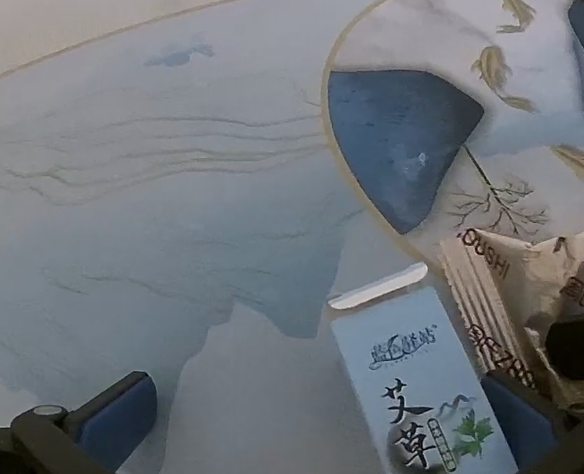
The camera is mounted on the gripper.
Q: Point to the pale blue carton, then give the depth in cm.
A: (415, 403), 12.3 centimetres
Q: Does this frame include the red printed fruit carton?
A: No
